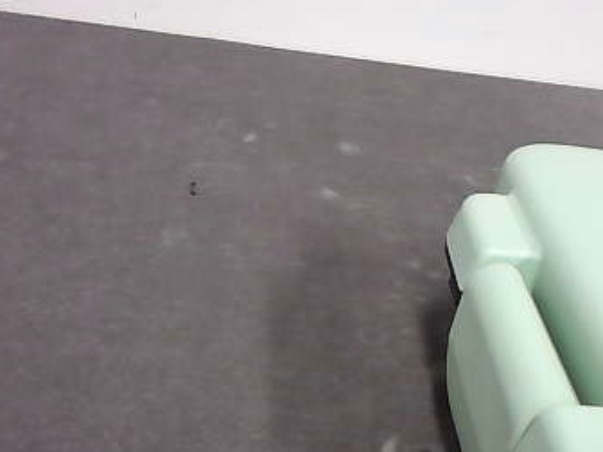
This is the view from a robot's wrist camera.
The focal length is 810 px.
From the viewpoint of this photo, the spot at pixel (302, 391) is 31.7 cm away.
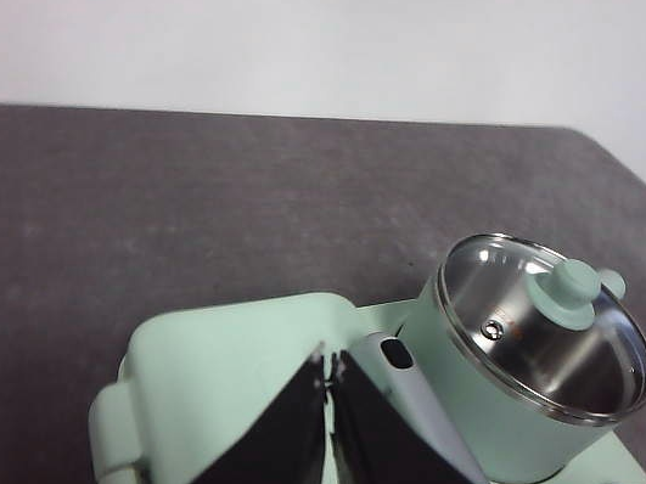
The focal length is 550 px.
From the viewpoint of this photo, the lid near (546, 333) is 42.0 cm away.
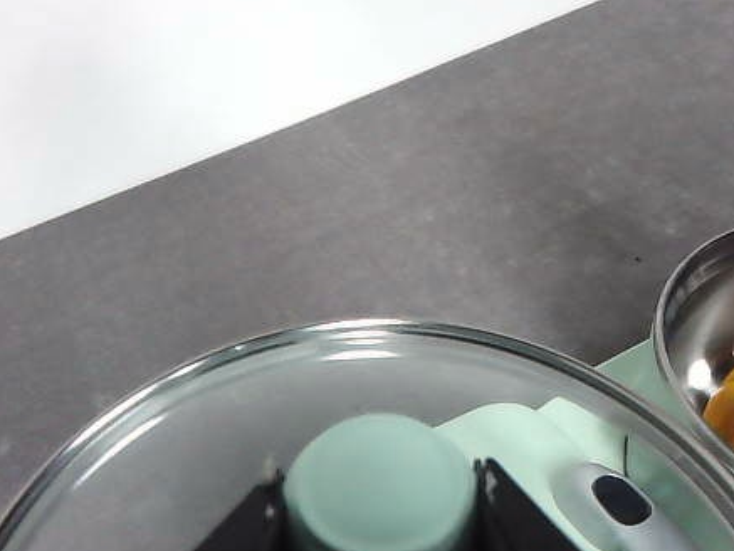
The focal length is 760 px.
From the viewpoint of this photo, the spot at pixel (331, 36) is 64.8 cm away.
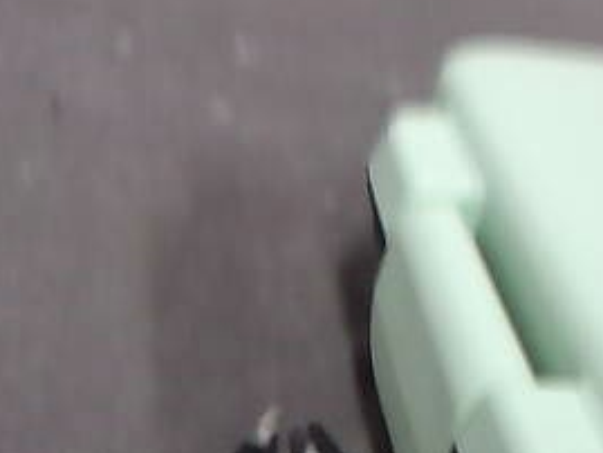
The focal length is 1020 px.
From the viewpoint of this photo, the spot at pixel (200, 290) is 35.4 cm away.
